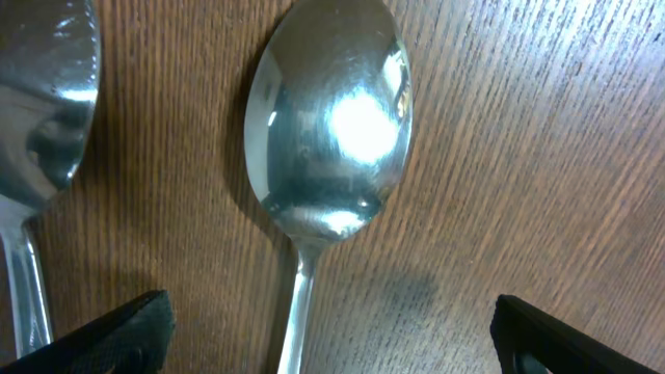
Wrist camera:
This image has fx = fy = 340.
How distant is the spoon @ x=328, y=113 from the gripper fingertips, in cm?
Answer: About 5.4 cm.
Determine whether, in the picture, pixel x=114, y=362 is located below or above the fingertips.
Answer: Below.
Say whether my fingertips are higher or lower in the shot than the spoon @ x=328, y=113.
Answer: Lower.
